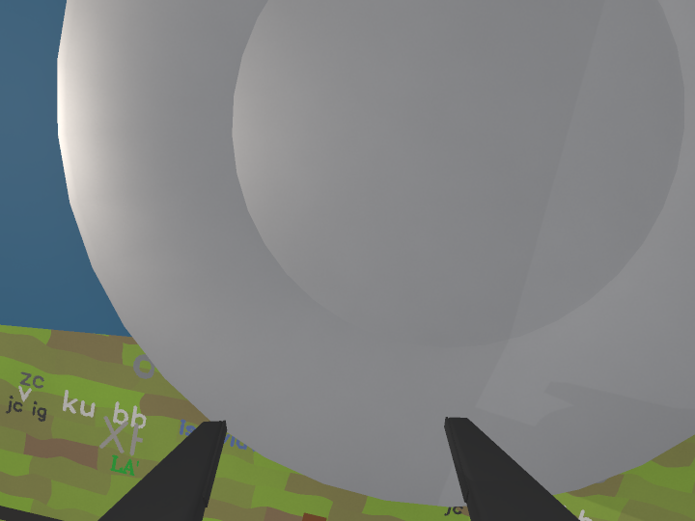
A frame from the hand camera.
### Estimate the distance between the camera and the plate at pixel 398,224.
It's about 164 millimetres away.

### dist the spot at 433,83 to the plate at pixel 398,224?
49 millimetres or so.

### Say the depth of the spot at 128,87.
About 155 millimetres.

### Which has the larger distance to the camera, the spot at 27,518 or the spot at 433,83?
The more distant is the spot at 27,518.

